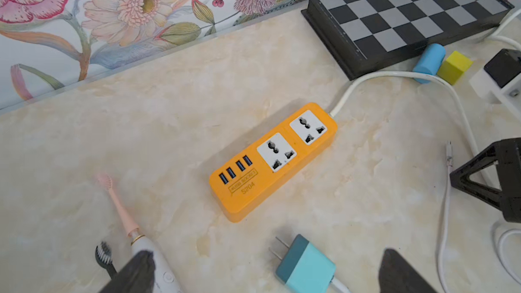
> If the arm was aimed at the blue cylinder seen at (431, 60) but stopped at the teal adapter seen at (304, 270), on which side of its target did it miss, right or left?
Left.
> When handing tools across in bottom-to-top image order, which of the teal adapter or the blue cylinder seen at (431, 60) passes over first?
The teal adapter.
> If two balls were rolled at equal speed straight from the camera, one to the teal adapter and one to the yellow block seen at (456, 63), which object would be hit later, the yellow block seen at (456, 63) or the teal adapter?
The yellow block.
> Rejecting the object shown lower in the frame, which of the blue cylinder seen at (431, 60) or the teal adapter would be chosen?
The blue cylinder.
> Rotate this picture by 180°. Which side is the yellow block seen at (456, 63) on relative to the teal adapter, left or right?
Left.
> Moving sideways at a steady speed, the yellow block seen at (456, 63) would exit the picture slowest by heading which way, left or right?
Left.
